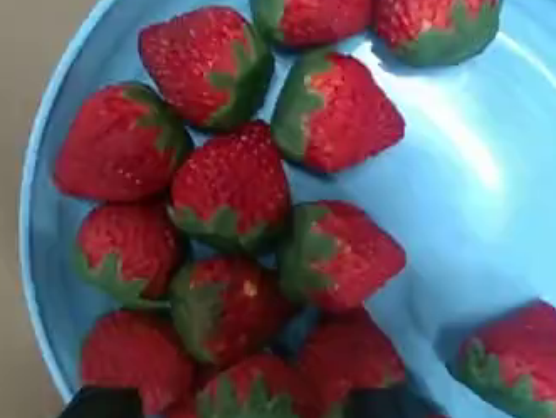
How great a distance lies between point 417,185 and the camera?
18.9cm

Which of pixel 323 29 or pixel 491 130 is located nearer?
pixel 323 29

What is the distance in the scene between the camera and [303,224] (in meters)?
0.170

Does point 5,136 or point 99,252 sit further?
point 5,136

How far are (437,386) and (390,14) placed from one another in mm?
111

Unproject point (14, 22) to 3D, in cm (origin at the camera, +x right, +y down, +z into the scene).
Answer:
(-8.0, -5.7, 19.8)

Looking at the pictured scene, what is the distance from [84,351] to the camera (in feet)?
0.603

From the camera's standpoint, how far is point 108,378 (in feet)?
0.586

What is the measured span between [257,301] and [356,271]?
28mm

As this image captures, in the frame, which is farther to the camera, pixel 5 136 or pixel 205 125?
pixel 5 136

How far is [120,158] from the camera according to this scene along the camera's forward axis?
6.72 inches

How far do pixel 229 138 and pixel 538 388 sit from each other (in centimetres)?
10.4

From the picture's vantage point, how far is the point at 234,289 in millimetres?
174

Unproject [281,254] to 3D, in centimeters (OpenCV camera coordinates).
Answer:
(0.1, 1.2, 17.7)

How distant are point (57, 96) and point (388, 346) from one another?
0.374 ft

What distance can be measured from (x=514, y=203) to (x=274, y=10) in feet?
0.290

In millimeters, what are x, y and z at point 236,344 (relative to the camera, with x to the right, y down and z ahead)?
(-11, 36, 174)

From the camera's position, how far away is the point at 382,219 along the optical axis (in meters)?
0.192

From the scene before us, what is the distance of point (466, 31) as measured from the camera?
0.522 feet

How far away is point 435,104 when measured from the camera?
0.606ft
